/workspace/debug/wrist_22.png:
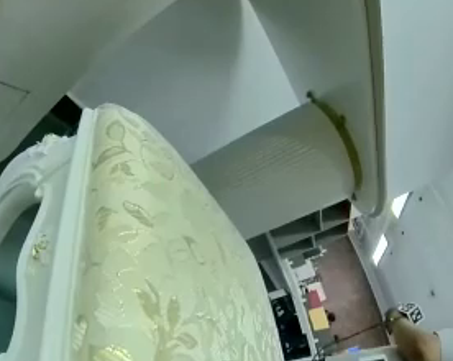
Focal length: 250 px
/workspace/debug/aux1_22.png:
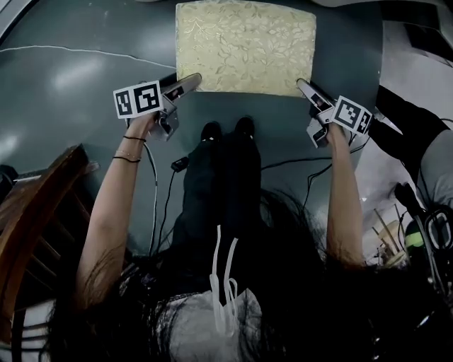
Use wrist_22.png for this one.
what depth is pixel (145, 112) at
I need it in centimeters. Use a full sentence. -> Judging by eye, pixel (145, 112) is 90.7 centimetres from the camera.
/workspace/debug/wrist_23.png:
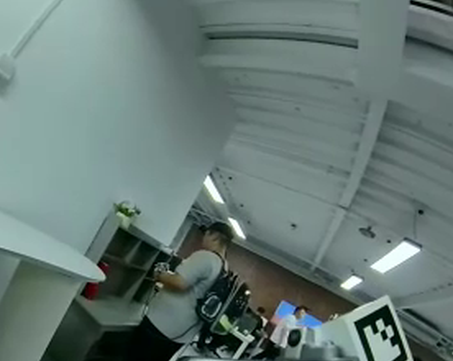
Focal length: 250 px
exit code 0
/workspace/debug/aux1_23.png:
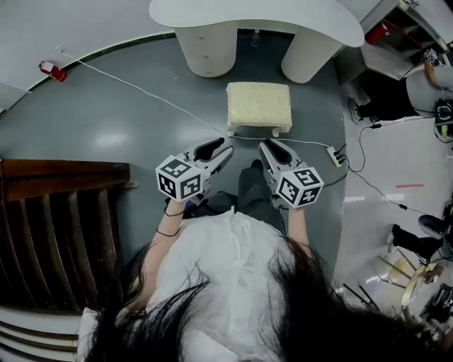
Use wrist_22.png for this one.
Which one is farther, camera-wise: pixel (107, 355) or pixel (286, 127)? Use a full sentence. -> Given pixel (107, 355) and pixel (286, 127), the farther one from the lens is pixel (286, 127).
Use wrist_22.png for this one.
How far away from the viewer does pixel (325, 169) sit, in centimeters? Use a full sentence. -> The depth of pixel (325, 169) is 68.4 centimetres.
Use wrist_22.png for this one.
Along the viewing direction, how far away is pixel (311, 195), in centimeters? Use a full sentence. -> Pixel (311, 195) sits 72.2 centimetres from the camera.
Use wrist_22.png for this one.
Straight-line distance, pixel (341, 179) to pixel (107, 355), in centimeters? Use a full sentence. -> The direct distance between pixel (341, 179) and pixel (107, 355) works out to 72.8 centimetres.
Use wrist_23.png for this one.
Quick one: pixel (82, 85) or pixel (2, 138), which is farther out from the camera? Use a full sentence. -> Of pixel (2, 138) and pixel (82, 85), the one with the larger depth is pixel (82, 85).
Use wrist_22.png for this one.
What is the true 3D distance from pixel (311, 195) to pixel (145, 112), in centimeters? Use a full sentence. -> Between pixel (311, 195) and pixel (145, 112), the distance is 62.6 centimetres.
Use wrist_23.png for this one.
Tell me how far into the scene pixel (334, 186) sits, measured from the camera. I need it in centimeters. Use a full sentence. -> The distance between the camera and pixel (334, 186) comes out to 243.0 centimetres.
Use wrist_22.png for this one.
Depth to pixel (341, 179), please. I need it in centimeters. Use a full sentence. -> From the lens, pixel (341, 179) is about 69.9 centimetres away.
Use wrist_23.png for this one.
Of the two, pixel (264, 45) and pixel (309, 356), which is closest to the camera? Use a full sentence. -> Between pixel (264, 45) and pixel (309, 356), the one that comes first in depth is pixel (309, 356).
